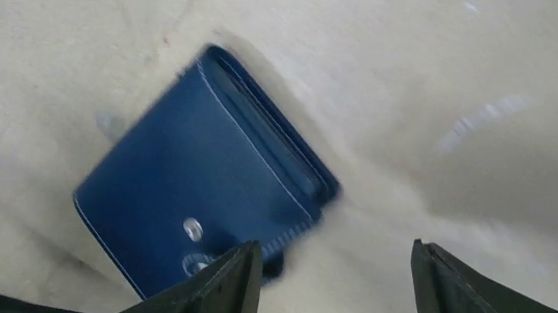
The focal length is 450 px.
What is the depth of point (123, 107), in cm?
20.0
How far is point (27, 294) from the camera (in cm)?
27.4
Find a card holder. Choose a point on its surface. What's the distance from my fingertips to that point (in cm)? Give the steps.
Where the fingertips would meet: at (335, 267), depth: about 14.6 cm
Card holder: at (210, 181), depth: about 17.5 cm
Ahead = object depth - fingertip depth = 17.5 - 14.6 = 2.9 cm
Right of the fingertips: about -4.9 cm
Down from the fingertips: about -2.6 cm
Total distance = sqrt(ahead^2 + right^2 + down^2) = sqrt(2.9^2 + (-4.9)^2 + (-2.6)^2) = 6.3 cm
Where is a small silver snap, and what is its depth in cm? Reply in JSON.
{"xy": [193, 228], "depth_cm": 18.4}
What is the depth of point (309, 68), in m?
0.165
